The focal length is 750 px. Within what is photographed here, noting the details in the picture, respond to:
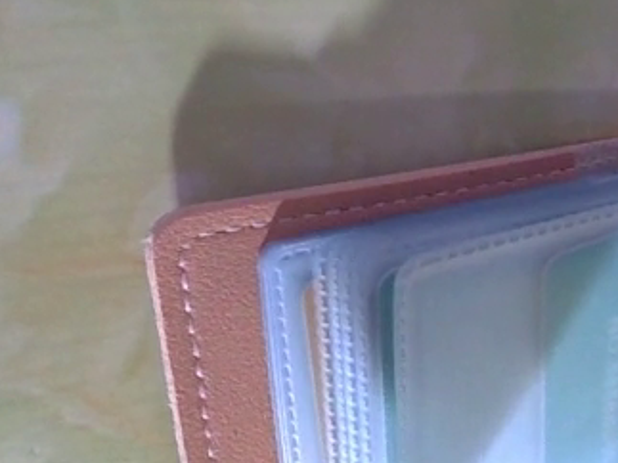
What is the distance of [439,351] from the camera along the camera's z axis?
87 mm

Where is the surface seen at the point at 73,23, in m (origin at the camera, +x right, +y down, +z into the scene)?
(-0.024, -0.022, 0.083)

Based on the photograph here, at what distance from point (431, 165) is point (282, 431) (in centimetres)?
3.9

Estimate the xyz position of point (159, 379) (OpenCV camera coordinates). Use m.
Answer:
(-0.019, 0.019, 0.098)

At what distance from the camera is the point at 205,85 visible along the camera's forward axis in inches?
3.50

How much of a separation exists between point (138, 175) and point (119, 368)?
2.5 cm

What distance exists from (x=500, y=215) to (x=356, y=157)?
0.020 m

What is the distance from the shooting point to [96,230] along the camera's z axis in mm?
90

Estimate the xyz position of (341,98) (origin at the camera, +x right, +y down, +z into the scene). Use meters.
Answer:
(0.004, -0.016, 0.094)

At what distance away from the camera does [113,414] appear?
0.098m

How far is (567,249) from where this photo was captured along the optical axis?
0.292 ft

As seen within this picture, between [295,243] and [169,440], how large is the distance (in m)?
0.035

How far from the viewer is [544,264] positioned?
8.8cm

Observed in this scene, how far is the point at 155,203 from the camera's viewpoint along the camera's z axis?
0.300ft

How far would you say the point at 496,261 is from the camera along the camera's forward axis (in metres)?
0.086

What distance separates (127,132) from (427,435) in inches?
1.95

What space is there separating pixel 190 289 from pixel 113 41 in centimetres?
2.8

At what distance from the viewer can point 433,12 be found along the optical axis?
0.307 ft
